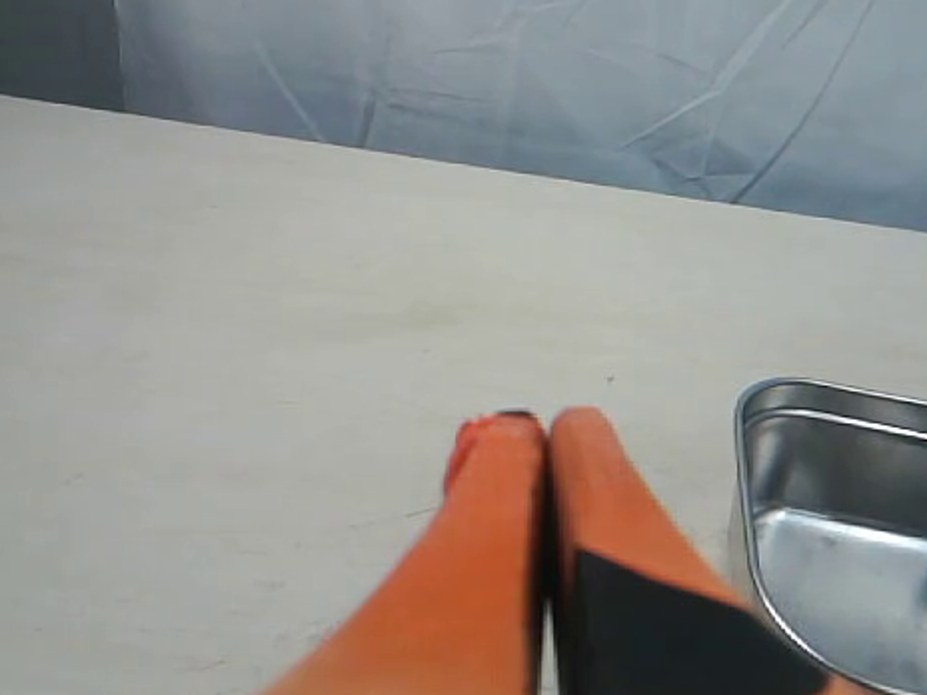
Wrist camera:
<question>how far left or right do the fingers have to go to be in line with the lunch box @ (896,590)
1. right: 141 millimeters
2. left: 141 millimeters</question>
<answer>1. right: 141 millimeters</answer>
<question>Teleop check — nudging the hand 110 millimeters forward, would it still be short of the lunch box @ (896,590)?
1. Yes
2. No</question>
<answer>1. Yes</answer>
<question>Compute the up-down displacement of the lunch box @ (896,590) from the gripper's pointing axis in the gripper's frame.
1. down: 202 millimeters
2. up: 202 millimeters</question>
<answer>1. down: 202 millimeters</answer>
